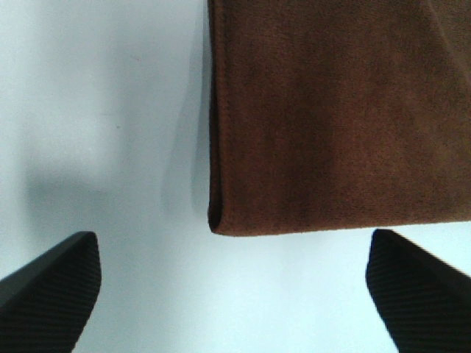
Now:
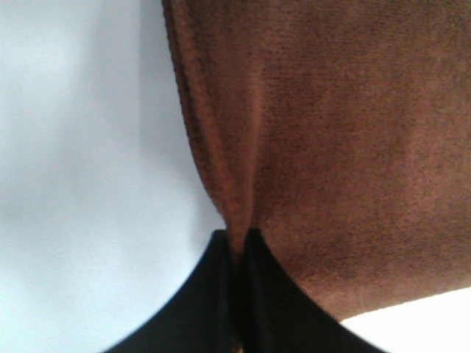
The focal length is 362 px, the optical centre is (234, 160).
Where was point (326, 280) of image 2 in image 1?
out of view
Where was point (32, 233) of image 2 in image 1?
out of view
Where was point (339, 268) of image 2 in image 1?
out of view
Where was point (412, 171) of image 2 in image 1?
out of view
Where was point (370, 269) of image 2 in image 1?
out of view
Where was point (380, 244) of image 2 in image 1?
out of view
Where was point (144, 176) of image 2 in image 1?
out of view
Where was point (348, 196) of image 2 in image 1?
out of view
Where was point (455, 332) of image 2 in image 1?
out of view
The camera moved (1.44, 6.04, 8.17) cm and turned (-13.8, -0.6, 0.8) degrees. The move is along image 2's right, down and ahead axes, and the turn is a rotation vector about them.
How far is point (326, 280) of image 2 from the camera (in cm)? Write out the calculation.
Match in image 1: out of view, so can't triangulate
Estimated depth ≈ 14.8 cm
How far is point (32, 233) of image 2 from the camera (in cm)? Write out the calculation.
Match in image 1: out of view, so can't triangulate
Estimated depth ≈ 12.2 cm
